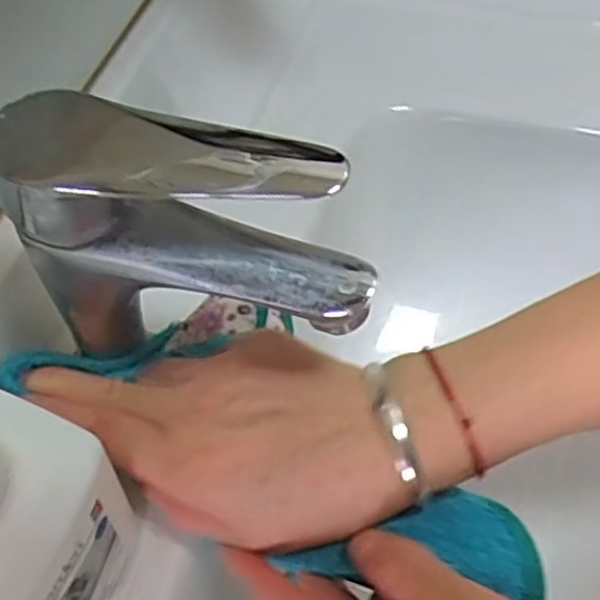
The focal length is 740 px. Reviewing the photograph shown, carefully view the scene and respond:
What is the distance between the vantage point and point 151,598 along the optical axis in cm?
32.9

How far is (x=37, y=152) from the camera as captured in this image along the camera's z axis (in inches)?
9.09

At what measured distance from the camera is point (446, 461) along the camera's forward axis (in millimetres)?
275

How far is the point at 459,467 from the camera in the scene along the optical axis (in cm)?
27.4

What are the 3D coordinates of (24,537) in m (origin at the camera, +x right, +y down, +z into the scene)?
(-0.083, 0.071, 0.225)

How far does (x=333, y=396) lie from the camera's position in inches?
11.55

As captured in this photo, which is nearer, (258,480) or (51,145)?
(51,145)

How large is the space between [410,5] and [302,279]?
0.364m

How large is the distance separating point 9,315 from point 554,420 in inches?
9.27

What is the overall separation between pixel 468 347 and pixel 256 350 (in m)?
0.085

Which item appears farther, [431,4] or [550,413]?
[431,4]

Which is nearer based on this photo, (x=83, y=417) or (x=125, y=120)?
(x=125, y=120)

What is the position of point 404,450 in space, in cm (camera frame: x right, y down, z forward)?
(3.9, 5.7, 28.2)

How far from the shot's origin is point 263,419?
0.932ft

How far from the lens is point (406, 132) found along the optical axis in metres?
0.490

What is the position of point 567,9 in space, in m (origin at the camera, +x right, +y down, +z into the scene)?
(0.188, -0.205, 0.521)

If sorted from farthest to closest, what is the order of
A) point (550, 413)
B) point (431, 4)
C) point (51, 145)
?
point (431, 4) → point (550, 413) → point (51, 145)

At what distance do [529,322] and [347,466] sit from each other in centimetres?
9.1

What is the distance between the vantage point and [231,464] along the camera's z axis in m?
0.280

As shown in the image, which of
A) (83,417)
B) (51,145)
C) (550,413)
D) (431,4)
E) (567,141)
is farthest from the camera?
(431,4)

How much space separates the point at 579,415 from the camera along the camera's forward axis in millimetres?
271

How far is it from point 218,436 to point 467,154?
0.294 metres

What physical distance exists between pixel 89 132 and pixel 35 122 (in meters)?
0.018
